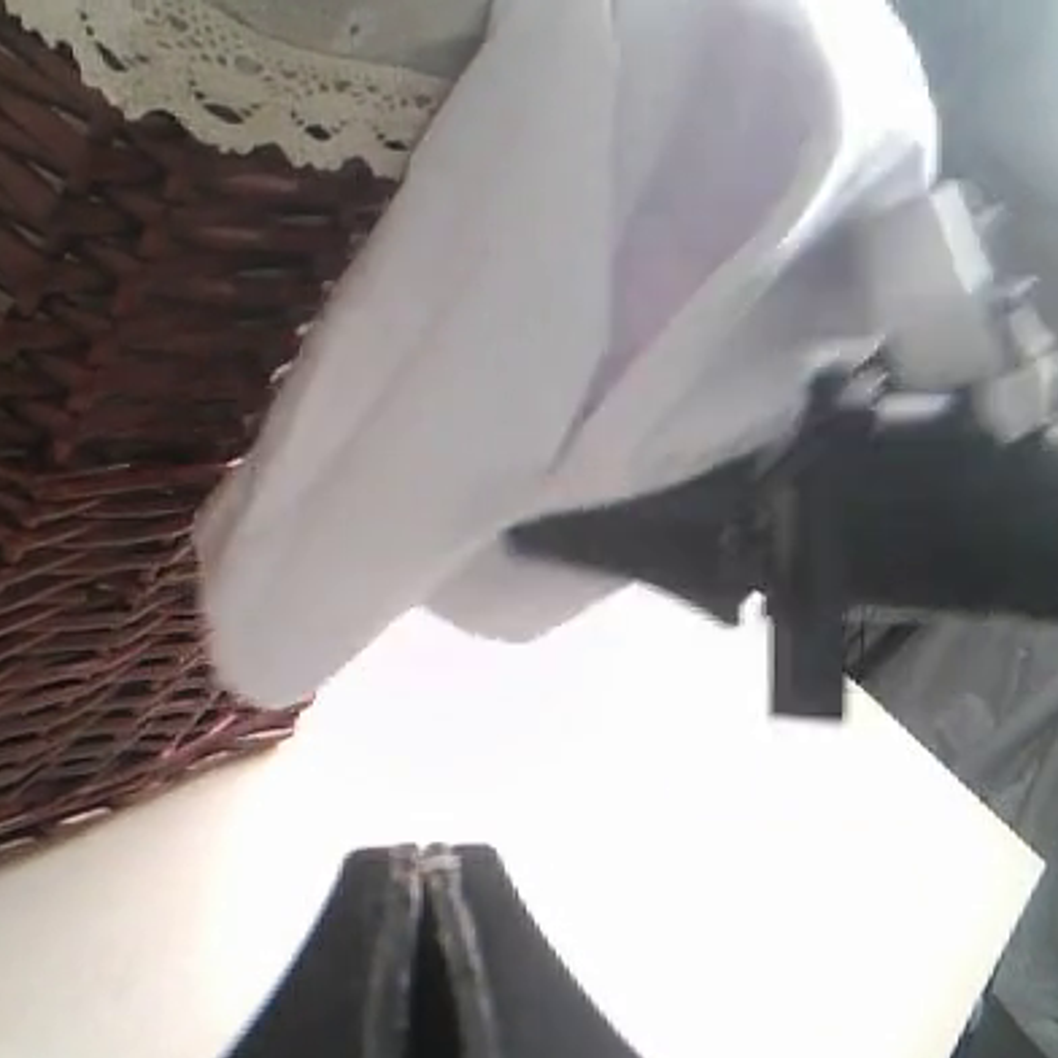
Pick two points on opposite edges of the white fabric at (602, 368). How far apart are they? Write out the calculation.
Real size ≈ 9.7 cm
Opposite edges: (373, 240), (742, 447)
Apparent size = sqrt((742 - 373)^2 + (447 - 240)^2) = 423 px
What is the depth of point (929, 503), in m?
0.301
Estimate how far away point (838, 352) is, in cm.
30.3
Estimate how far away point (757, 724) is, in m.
0.850
